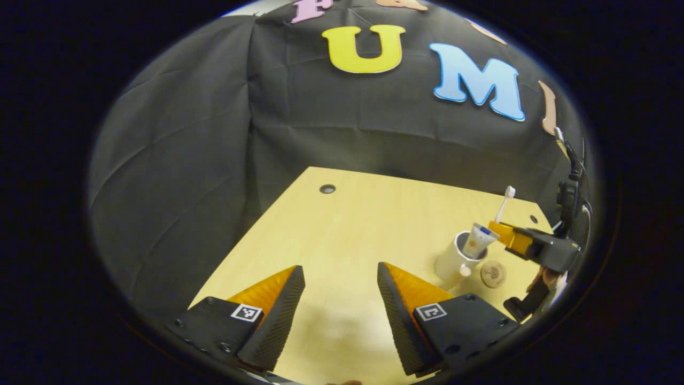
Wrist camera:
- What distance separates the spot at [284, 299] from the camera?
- ~7.9cm
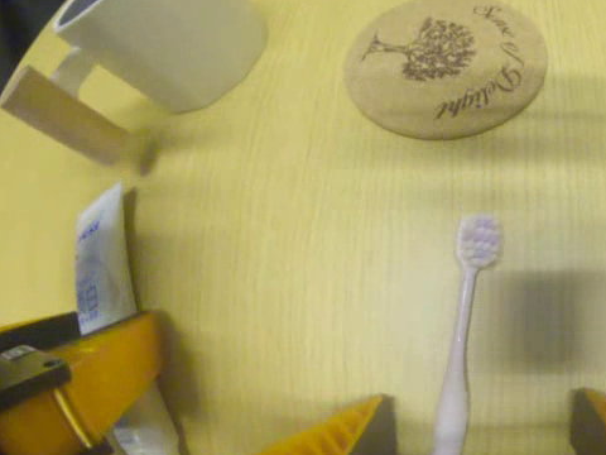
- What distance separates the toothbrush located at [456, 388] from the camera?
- ~15.7cm
